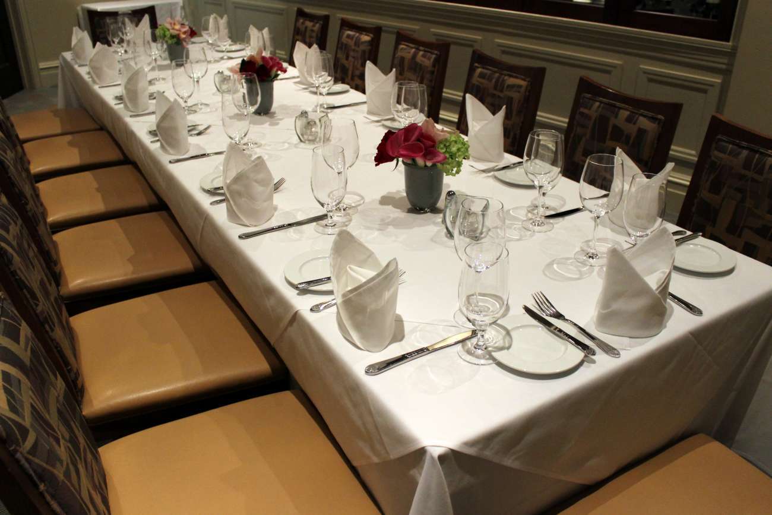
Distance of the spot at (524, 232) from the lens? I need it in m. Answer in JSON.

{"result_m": 1.93}

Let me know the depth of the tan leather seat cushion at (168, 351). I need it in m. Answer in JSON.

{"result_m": 1.98}

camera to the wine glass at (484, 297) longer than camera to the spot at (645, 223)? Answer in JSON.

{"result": false}

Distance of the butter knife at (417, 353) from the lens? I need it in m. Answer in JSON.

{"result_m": 1.52}

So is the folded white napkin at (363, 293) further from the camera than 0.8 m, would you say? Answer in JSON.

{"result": true}

